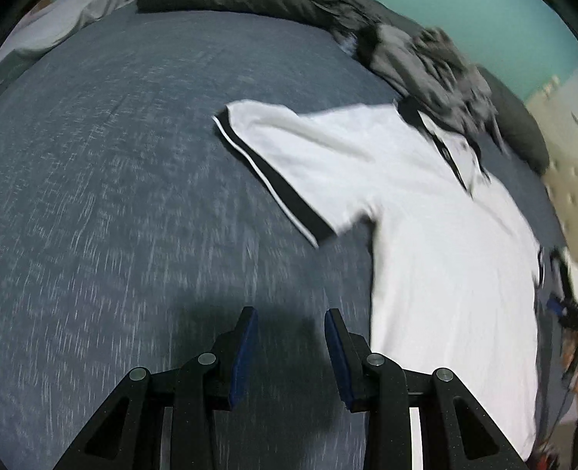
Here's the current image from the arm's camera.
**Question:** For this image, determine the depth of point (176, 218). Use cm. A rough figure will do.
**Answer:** 16 cm.

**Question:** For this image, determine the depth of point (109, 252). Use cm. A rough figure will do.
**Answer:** 13 cm.

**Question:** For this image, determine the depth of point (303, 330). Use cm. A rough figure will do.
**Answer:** 15 cm.

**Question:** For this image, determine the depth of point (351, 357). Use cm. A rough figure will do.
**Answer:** 8 cm.

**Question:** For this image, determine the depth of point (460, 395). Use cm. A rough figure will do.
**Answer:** 5 cm.

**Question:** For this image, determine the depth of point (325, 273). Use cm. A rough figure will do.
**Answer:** 17 cm.

